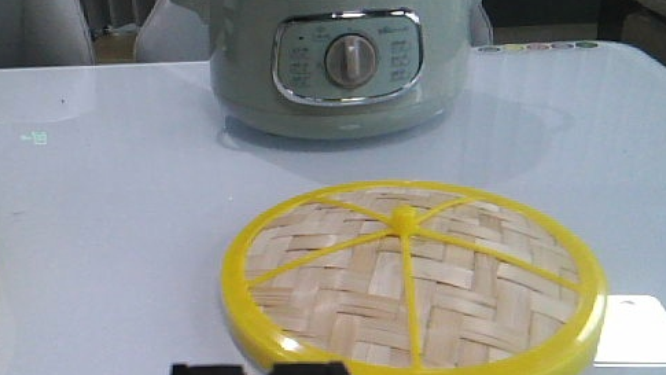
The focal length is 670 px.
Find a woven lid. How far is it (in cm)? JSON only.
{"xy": [457, 301], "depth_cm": 34.8}
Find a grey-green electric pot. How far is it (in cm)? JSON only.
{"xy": [335, 19], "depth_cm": 52.1}
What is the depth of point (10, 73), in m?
0.85
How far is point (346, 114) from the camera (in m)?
0.56
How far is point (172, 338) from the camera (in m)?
0.39
